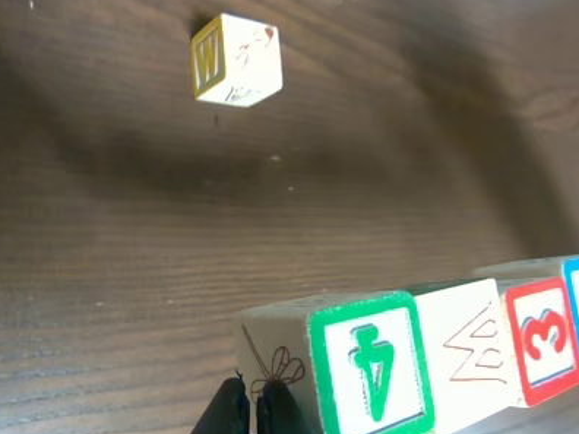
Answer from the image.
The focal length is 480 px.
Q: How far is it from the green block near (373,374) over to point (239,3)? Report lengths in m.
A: Just about 0.219m.
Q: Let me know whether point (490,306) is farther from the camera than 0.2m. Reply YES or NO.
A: NO
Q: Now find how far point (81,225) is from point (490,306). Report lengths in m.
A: That's roughly 0.151m.
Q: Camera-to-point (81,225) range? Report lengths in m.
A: It's about 0.186m away.
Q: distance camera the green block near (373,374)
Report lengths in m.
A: Maybe 0.092m.
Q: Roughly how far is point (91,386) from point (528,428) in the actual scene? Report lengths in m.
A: I get 0.362m.
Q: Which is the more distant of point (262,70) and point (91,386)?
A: Point (262,70) is the farther one.
